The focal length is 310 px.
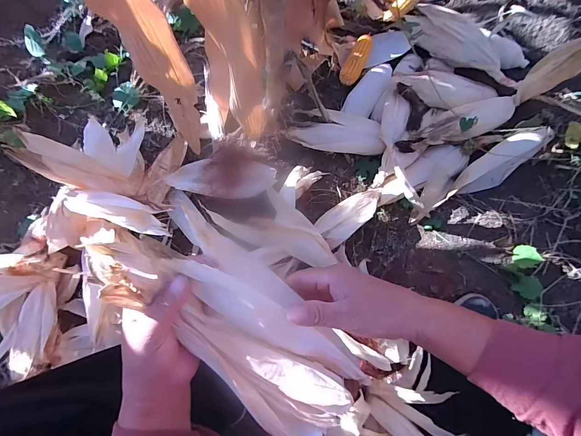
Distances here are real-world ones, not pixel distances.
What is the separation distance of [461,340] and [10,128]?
38.87 inches

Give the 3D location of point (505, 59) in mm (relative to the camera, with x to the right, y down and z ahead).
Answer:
(488, -360, 714)

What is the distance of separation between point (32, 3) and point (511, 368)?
1.27m

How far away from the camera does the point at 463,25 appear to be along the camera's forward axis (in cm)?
67.8

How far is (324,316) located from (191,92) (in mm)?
395

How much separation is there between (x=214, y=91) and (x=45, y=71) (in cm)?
50.6

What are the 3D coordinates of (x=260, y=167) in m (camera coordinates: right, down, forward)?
(-0.062, -0.104, 0.655)

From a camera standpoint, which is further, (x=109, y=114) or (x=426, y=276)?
(x=109, y=114)

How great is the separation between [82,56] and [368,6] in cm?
77.9

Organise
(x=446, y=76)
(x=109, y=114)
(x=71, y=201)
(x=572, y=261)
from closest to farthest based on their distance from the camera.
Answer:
(x=71, y=201), (x=572, y=261), (x=446, y=76), (x=109, y=114)

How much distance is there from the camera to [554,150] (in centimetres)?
61.2

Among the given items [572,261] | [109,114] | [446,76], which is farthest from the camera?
[109,114]

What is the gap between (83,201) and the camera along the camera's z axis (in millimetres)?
540

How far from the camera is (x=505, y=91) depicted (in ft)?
2.27

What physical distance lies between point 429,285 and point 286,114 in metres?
0.46

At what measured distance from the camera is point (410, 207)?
704 mm

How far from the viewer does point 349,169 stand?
0.74 metres

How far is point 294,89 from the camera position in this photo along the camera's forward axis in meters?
0.73

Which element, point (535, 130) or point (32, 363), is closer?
point (32, 363)

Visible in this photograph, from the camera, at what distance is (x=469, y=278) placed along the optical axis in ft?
2.07

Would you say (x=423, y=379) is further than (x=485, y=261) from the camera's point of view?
No

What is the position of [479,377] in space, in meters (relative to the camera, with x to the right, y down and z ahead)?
(0.159, 0.134, 0.263)

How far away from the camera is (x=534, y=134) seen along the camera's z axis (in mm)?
611
